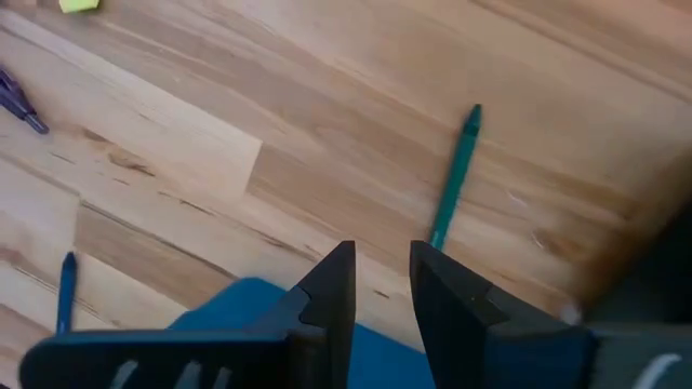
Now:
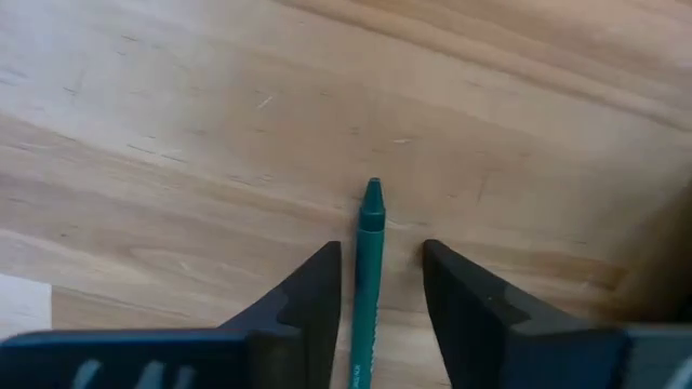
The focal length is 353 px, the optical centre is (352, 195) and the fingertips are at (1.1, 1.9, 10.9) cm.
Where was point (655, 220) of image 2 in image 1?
[667, 170]
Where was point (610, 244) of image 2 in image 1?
[629, 182]
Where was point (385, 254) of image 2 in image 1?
[473, 157]
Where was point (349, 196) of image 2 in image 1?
[459, 114]
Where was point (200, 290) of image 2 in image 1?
[350, 162]
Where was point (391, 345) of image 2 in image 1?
[460, 229]
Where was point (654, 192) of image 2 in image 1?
[668, 148]
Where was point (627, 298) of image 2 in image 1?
[640, 228]
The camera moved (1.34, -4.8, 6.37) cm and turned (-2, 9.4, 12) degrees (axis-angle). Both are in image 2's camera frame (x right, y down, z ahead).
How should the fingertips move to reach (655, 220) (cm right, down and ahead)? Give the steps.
Same point in image 1: (667, 170)
Lens distortion: small
Without the rotation = (667, 170) rotated by (2, -9.4, -12) degrees = (566, 109)
Disparity in y = 109 − 220 = -111 px
Pixels from centre = 109 − 195 = -86 px
Depth = (focal length × move down − pixels from centre × move ahead) / disparity = (353 × (-4.8) − (-86) × 6.37) / (-111) = (-1694.4 − (-547.82)) / (-111) = -1146.58 / (-111) = 10.3 cm
Right of the camera ≈ 9.0 cm
Down from the camera ≈ 0.7 cm
From the fingertips = (right, down, depth) − fingertips = (9.0, 0.7, 10.3) − (1.1, 1.9, 10.9) = (7.9, -1.2, -0.6) cm
Between the fingers? no
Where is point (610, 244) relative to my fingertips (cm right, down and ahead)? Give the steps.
Same point in image 1: (629, 182)
Lens distortion: small
Without the rotation = (629, 182) rotated by (2, -9.4, -12) degrees = (538, 126)
Disparity in y = 126 − 244 = -118 px
Pixels from centre = 126 − 195 = -69 px
Depth = (focal length × move down − pixels from centre × move ahead) / disparity = (353 × (-4.8) − (-69) × 6.37) / (-118) = (-1694.4 − (-439.53)) / (-118) = -1254.87 / (-118) = 10.6 cm
Right of the camera = (x − centre x) × depth / focal length = (610 − 352) × 10.6 / 353 = 7.7 cm
Down from the camera = (y − centre y) × depth / focal length = (244 − 195) × 10.6 / 353 = 1.5 cm
From the fingertips = (right, down, depth) − fingertips = (7.7, 1.5, 10.6) − (1.1, 1.9, 10.9) = (6.6, -0.4, -0.3) cm
Between the fingers? no
